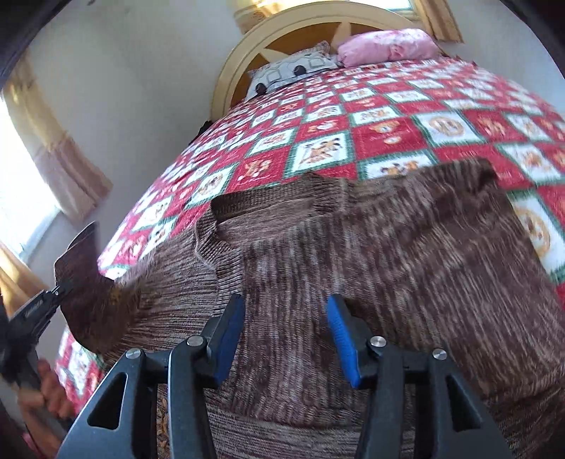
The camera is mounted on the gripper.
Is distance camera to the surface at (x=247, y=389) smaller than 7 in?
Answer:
yes
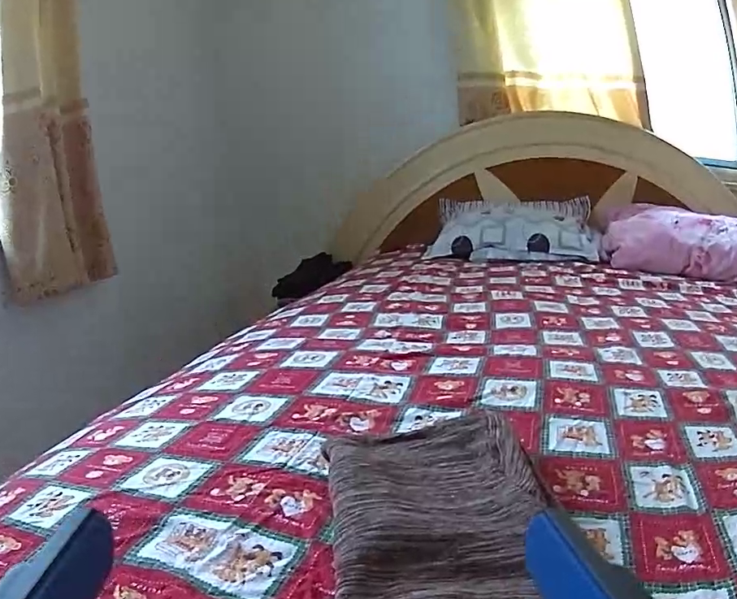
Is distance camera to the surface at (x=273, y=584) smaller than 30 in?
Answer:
yes
